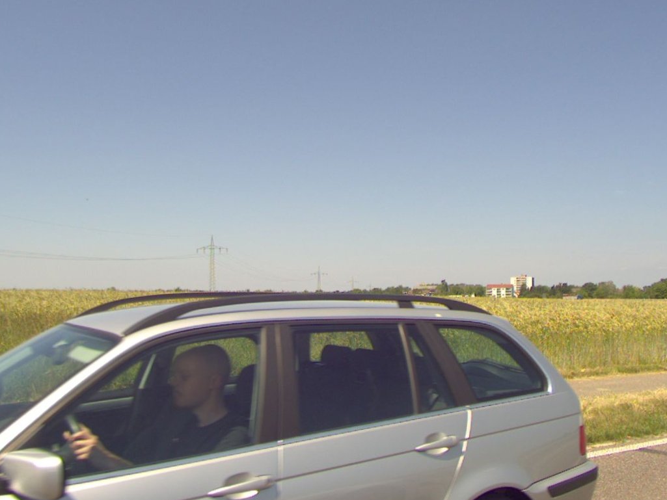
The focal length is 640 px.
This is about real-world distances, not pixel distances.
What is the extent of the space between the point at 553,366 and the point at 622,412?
1.55 ft

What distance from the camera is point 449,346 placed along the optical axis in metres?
2.90

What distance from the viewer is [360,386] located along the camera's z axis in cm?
424

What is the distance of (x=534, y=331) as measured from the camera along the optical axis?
3297mm

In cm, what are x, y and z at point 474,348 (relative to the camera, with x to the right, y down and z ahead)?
(76, 50, 340)

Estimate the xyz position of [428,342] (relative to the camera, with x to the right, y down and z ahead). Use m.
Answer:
(0.47, 0.43, 3.07)

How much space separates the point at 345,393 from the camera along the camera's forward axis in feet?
13.8

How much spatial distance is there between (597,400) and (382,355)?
4.87ft

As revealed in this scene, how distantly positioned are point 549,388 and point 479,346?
18.9 inches

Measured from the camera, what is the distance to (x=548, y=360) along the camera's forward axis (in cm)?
318

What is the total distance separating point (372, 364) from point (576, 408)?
4.88ft

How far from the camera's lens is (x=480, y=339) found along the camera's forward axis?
342 cm

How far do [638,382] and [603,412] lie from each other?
0.34m

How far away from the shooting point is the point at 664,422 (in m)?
3.57

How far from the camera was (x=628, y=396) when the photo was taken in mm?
3332

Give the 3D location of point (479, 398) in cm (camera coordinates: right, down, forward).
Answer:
(74, 71, 319)

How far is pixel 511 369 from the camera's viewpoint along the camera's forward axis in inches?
134
